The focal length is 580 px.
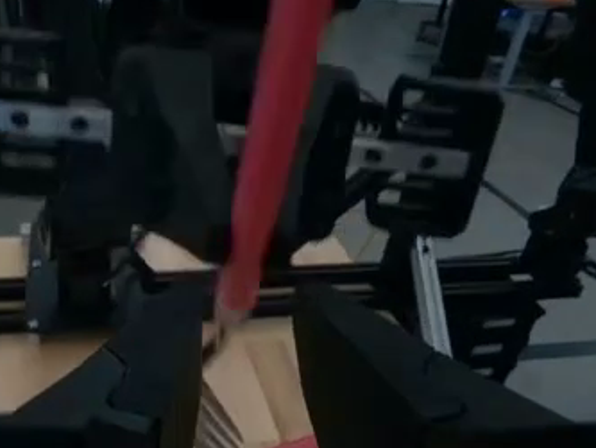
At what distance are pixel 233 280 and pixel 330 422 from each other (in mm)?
49

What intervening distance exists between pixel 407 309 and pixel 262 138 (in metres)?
0.623

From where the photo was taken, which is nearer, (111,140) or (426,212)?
(111,140)

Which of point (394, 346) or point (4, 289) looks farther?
point (4, 289)

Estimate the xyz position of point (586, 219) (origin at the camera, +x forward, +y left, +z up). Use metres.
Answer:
(0.754, -0.340, 0.006)

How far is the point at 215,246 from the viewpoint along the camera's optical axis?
126mm

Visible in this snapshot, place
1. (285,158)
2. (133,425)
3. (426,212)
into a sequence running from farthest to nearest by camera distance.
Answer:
(426,212)
(285,158)
(133,425)

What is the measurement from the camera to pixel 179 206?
14.5 centimetres

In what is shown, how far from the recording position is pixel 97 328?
59.0 cm

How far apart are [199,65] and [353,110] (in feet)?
0.169

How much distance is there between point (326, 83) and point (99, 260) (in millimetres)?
449

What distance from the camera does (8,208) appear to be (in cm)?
223.4

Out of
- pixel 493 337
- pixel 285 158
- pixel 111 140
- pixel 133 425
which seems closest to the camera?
pixel 133 425

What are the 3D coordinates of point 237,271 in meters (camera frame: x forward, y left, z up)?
(0.129, 0.014, -0.011)

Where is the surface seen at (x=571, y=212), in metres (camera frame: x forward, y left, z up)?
(0.758, -0.326, 0.015)

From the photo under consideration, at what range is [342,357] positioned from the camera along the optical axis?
0.083m

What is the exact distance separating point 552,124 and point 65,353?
174.94 inches

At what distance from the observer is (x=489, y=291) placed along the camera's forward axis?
0.768 metres

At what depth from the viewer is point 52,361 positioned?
0.545 meters

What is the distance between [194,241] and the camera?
133 mm

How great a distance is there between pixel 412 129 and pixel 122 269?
1.487 feet

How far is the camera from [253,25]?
212 millimetres

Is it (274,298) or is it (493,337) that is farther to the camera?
(493,337)
